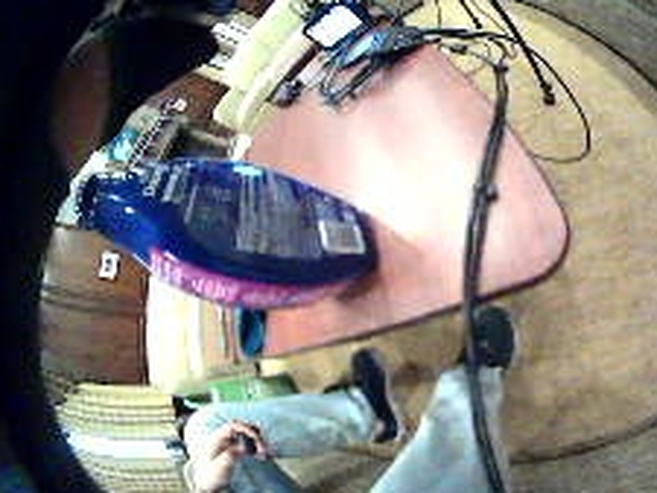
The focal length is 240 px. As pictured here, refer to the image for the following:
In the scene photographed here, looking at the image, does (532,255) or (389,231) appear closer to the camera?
(532,255)

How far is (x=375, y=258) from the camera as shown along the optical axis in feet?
0.686

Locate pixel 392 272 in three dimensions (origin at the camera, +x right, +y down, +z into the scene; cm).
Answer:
(5.4, 2.2, 19.6)

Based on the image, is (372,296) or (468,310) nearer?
(468,310)

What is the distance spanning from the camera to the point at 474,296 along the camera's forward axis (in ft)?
0.437

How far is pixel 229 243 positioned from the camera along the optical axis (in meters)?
0.140

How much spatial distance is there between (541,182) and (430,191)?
0.090 m

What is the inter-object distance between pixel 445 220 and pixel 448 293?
0.056 metres

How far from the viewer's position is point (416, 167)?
198mm

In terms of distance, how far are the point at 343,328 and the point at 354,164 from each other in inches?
7.19

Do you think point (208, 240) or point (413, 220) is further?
point (413, 220)

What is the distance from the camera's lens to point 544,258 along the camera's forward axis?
10.2 centimetres

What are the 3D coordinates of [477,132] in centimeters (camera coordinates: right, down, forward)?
(11.7, -9.8, 15.6)

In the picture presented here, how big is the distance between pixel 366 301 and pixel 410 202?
98 mm

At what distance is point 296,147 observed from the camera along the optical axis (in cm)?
42.8

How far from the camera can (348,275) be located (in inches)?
7.48

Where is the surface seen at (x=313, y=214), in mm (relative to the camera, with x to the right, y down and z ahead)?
(-12, -25, 184)

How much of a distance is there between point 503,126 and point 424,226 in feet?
0.350

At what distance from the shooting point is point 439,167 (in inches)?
7.03

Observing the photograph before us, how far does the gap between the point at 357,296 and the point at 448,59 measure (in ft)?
0.935

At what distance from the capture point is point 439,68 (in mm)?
203
